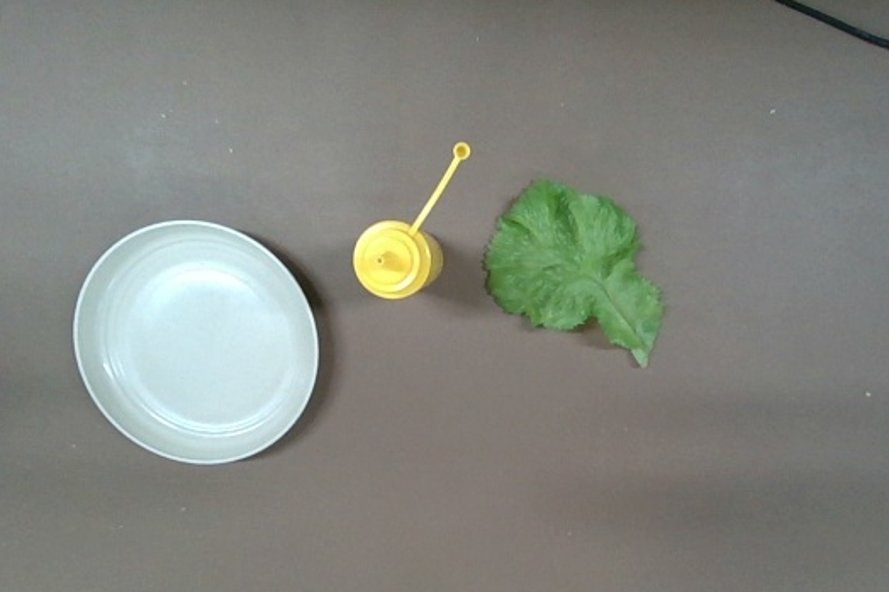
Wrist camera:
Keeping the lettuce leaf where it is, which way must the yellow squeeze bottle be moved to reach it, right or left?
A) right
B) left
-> A)
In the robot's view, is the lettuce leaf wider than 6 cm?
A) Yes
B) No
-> A)
